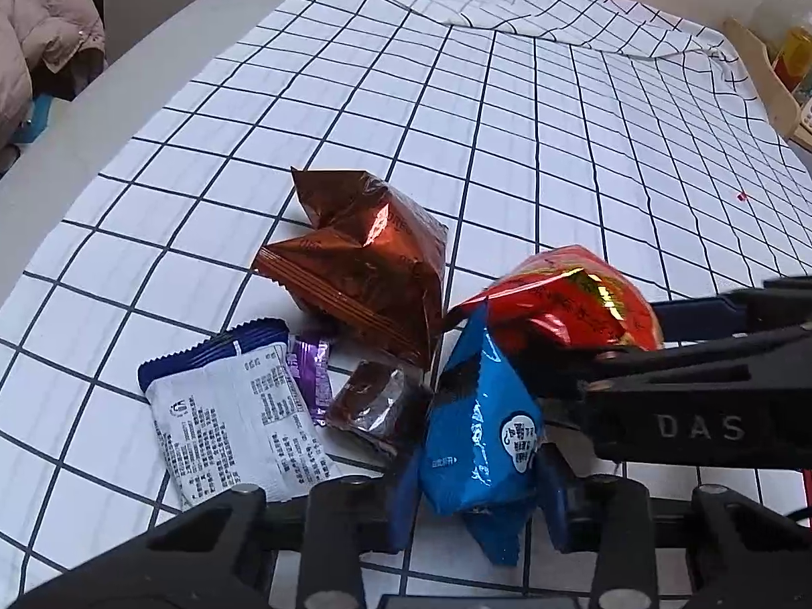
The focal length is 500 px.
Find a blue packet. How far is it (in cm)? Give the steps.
Pixel: (485, 423)
Edge pixels: (428, 428), (538, 439)
Apparent span = √((538 − 428)² + (439 − 428)²) = 111 px
Actual span ≈ 3.2 cm
Depth = focal length × actual span ÷ apparent span = 500 × 3.2 ÷ 111 = 14.4 cm
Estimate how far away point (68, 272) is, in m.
0.183
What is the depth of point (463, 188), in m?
0.304
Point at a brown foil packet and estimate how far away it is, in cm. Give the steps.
Pixel: (370, 265)
Edge pixels: (337, 319), (396, 190)
Apparent span = √((396 − 337)² + (319 − 190)²) = 142 px
Actual span ≈ 5.7 cm
Depth = focal length × actual span ÷ apparent span = 500 × 5.7 ÷ 142 = 20.1 cm
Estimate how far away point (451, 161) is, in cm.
31.6
